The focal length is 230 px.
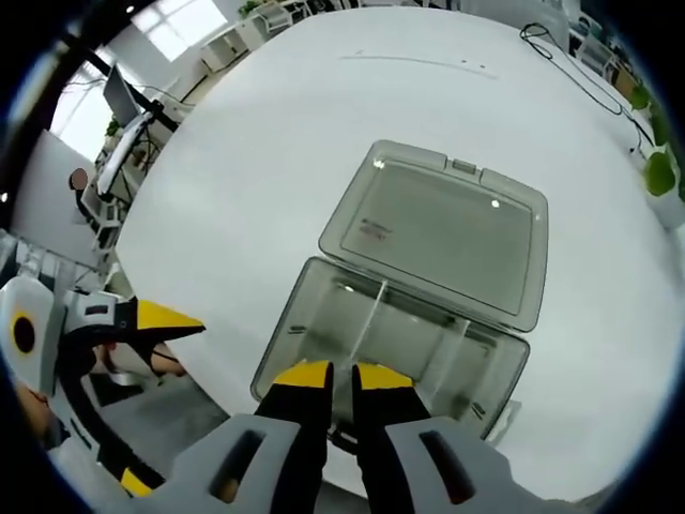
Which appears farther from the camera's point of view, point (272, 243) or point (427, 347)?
point (272, 243)

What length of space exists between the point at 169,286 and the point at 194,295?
0.231 feet

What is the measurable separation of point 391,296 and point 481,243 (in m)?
0.080

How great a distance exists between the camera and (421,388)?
14.8 cm

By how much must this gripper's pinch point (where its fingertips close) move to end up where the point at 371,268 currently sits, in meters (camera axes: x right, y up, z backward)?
(0.015, 0.058, -0.024)

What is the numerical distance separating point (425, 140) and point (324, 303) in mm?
194

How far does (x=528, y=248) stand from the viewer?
0.129 metres

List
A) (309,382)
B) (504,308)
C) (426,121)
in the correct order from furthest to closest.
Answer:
(426,121) > (504,308) > (309,382)

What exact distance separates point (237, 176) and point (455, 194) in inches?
10.47

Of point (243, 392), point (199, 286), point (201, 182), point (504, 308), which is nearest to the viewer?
point (504, 308)

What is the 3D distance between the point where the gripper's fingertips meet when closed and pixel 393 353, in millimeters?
51

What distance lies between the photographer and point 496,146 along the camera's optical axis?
0.181 m

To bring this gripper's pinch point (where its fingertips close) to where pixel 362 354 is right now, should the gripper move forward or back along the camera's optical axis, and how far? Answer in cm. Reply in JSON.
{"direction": "forward", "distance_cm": 4.3}

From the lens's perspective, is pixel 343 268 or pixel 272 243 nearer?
pixel 343 268

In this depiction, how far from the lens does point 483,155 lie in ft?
0.600

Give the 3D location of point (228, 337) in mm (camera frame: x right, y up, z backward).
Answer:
(-121, -80, -207)

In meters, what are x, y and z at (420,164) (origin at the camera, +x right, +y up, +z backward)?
(0.065, 0.082, -0.171)

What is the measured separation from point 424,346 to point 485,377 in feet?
0.195

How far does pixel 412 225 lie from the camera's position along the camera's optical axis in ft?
0.522

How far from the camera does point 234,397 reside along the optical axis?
0.615 feet

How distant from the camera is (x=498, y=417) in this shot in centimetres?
9.0

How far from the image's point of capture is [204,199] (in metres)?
0.278

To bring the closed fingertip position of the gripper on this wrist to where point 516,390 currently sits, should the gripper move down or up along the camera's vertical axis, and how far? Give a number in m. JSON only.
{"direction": "down", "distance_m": 0.045}

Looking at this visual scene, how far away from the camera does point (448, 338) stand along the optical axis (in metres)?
0.153

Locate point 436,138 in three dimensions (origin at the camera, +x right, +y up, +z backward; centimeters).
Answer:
(9.9, 13.2, -20.2)

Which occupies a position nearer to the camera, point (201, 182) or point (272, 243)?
point (272, 243)

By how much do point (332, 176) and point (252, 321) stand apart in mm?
168
